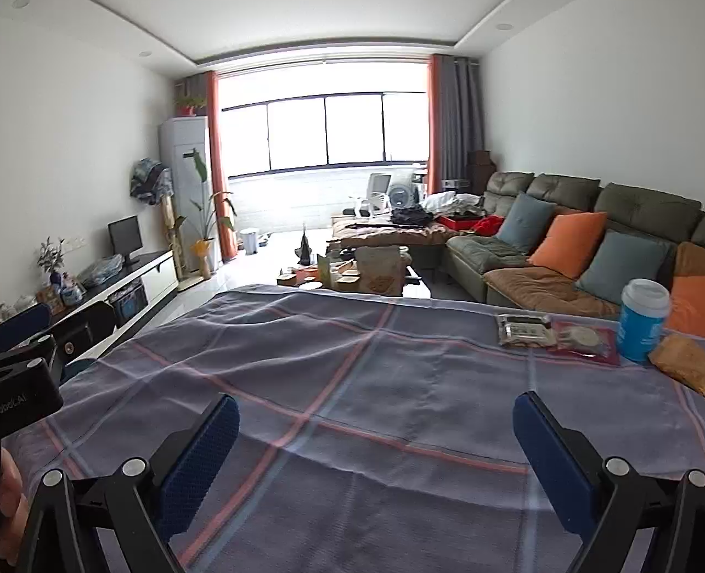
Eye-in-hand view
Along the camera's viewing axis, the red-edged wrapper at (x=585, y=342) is 11.5in out.
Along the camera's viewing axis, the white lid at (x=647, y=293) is 9.5in out.
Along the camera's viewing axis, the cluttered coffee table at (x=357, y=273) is 47.8in out.
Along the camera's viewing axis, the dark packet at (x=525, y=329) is 12.9in out.
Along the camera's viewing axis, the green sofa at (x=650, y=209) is 43.1in out.
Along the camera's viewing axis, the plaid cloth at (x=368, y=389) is 10.9in out.
